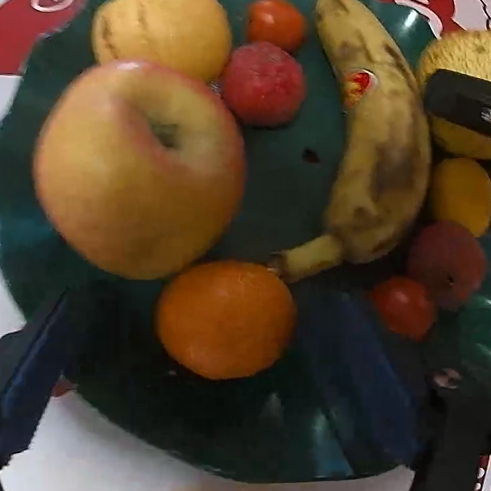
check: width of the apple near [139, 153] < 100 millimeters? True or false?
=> True.
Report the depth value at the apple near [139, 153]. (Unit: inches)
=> 3.9 inches.
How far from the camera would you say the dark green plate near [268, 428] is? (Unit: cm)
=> Depth: 11.0 centimeters.
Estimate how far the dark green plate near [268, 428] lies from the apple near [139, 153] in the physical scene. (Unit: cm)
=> Roughly 9.1 centimeters.
